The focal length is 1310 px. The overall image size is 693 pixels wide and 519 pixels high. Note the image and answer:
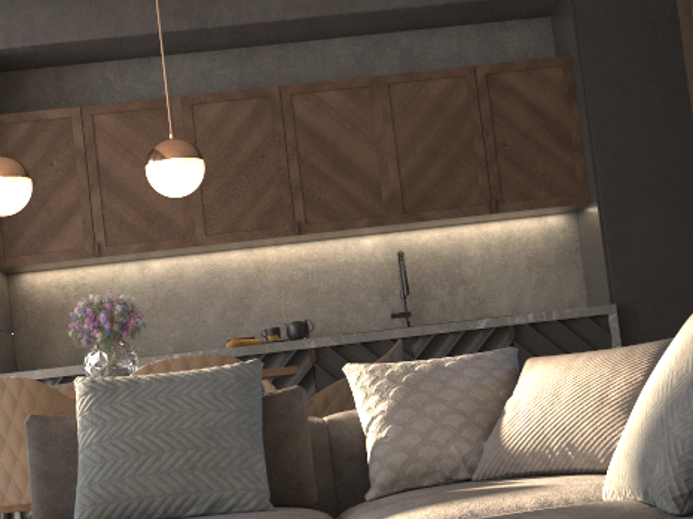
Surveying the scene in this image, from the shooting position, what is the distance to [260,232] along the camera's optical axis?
7424 mm

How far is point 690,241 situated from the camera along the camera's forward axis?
7420 mm

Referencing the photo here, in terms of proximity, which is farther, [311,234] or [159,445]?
[311,234]

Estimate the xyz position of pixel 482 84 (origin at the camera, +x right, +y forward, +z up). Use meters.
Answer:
(0.78, 7.60, 1.01)

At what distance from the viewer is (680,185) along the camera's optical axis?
745cm

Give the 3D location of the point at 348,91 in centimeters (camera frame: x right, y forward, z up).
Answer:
(1, 755, 96)

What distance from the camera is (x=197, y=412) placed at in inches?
136

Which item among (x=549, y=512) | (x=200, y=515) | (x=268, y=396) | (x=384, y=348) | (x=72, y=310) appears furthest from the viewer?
(x=72, y=310)

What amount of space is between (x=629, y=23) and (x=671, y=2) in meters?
0.27

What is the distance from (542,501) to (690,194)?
4.81 meters

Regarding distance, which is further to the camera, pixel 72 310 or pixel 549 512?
pixel 72 310

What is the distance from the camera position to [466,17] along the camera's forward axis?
7.82 m

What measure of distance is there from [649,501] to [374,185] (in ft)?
16.9

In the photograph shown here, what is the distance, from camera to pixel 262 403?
11.9ft

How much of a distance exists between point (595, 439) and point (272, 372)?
183cm

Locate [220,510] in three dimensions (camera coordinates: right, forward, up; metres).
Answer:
(-0.32, 3.33, -0.64)

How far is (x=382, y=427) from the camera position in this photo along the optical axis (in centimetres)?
357

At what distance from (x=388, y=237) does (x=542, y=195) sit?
0.94 m

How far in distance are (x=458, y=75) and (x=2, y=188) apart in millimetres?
3241

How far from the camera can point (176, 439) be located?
11.2ft

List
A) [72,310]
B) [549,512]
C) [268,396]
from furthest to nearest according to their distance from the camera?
[72,310] > [268,396] > [549,512]

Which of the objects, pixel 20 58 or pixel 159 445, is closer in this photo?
pixel 159 445

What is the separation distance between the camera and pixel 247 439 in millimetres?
3442
